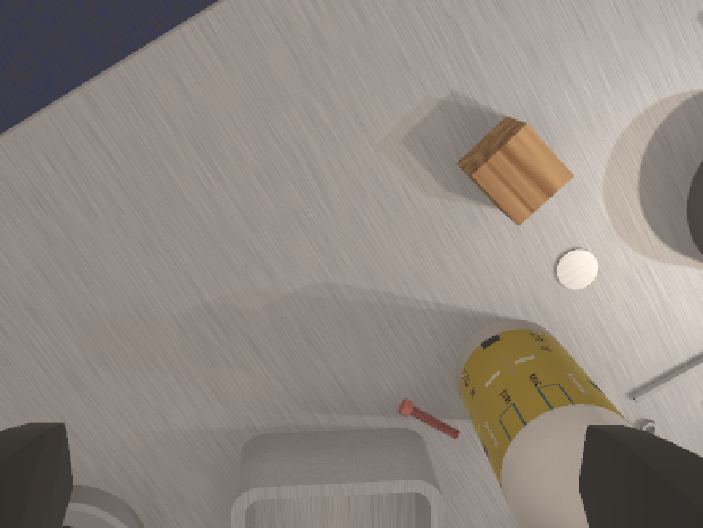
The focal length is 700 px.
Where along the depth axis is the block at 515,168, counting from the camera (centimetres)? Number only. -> 36.3
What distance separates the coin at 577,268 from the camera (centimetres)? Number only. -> 42.1
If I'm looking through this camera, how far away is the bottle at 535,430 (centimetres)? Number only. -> 32.4
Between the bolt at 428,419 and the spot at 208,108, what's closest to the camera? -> spot at 208,108
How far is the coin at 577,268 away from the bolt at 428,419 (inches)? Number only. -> 5.0
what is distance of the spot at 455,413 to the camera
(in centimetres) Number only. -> 44.6
